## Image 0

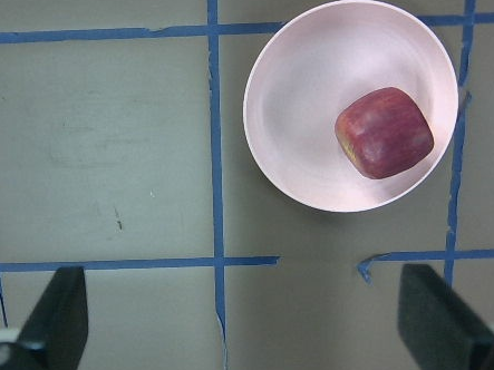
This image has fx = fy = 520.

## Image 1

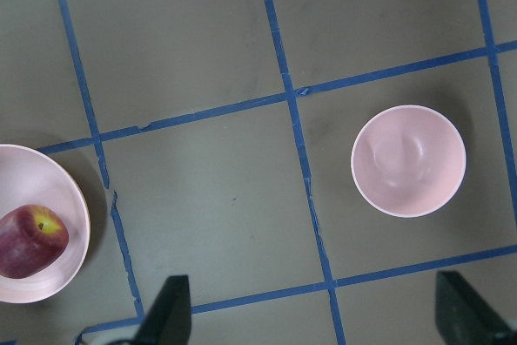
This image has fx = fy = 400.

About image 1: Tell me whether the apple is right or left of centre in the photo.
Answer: left
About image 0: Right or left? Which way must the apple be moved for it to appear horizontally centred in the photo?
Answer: left
